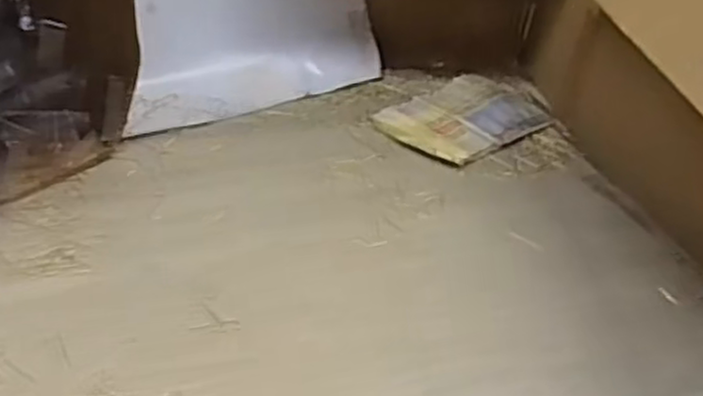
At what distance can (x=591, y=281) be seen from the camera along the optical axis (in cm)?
68.9

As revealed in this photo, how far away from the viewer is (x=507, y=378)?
60.4cm

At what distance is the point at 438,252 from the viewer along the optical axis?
716 millimetres

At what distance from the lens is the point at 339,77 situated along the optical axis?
0.975m

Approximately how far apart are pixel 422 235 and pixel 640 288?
0.674 ft

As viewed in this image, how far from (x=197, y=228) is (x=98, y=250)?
0.092m

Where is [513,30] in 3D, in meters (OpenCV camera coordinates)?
(0.227, -0.235, 1.051)

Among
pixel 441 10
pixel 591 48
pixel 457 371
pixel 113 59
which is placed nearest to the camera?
pixel 457 371

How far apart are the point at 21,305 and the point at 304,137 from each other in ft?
1.189

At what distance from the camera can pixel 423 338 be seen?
0.633 m

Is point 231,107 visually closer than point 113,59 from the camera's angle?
No

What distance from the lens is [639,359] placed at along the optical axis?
624 mm

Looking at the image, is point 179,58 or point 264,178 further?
point 179,58

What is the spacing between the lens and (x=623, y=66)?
815 millimetres

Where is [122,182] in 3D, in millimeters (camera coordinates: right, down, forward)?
(-233, -16, 765)

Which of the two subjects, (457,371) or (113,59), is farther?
(113,59)

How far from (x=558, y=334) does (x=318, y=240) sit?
0.232 m

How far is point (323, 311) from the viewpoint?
0.637m

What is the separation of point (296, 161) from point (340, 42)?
24.4 cm

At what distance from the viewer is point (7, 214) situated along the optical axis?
705 millimetres

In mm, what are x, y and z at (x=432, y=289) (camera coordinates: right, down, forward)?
(73, 83, 678)

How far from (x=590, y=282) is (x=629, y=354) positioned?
8.2cm

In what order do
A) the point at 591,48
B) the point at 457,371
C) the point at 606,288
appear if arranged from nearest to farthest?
1. the point at 457,371
2. the point at 606,288
3. the point at 591,48
